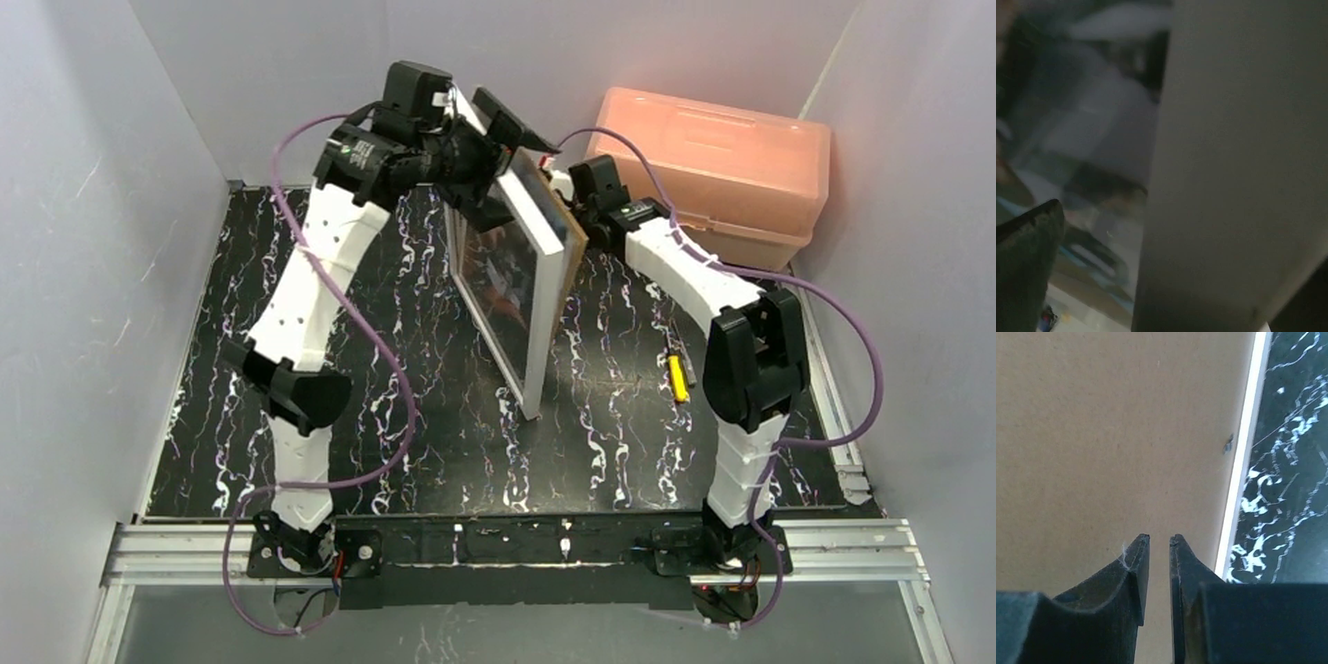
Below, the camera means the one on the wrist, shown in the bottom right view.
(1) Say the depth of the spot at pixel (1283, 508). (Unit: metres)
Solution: Somewhere near 0.266 meters.
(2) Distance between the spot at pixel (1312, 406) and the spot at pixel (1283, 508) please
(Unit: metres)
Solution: It's about 0.086 meters.
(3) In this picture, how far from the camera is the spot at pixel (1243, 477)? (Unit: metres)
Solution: Roughly 0.285 meters from the viewpoint.
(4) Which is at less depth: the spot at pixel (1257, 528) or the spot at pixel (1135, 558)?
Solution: The spot at pixel (1135, 558) is in front.
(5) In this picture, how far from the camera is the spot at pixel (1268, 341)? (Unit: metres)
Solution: About 0.257 meters from the camera.
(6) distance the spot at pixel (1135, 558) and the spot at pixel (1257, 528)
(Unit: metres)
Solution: It comes to 0.202 meters.
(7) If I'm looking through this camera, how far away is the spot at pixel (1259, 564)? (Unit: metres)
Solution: Looks like 0.287 meters.
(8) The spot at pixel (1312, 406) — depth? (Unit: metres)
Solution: Maybe 0.241 meters.
